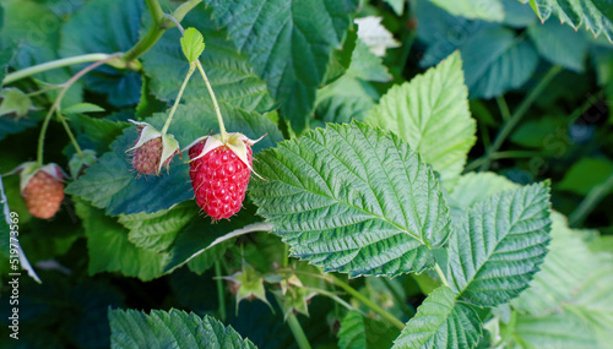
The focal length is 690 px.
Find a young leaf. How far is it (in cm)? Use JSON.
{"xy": [353, 201], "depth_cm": 20.7}
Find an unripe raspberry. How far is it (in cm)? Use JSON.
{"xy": [152, 150], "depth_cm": 20.0}
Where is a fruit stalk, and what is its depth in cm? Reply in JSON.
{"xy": [178, 99], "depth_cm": 18.2}
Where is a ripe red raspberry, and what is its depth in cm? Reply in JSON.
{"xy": [220, 179], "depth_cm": 19.4}
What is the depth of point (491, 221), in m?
0.236
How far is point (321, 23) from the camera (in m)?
0.207
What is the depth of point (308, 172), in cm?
20.3
